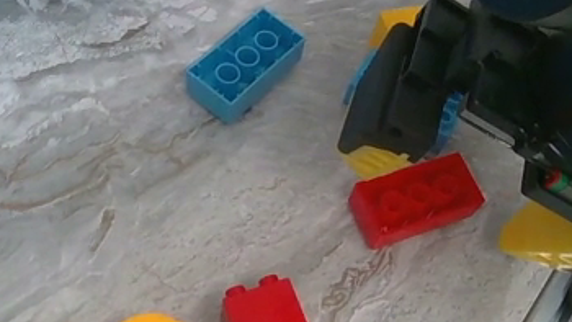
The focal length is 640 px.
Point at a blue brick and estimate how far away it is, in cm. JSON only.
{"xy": [255, 56], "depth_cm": 34.9}
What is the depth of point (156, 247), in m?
0.32
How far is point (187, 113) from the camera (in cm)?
35.0
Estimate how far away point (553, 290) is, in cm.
35.1
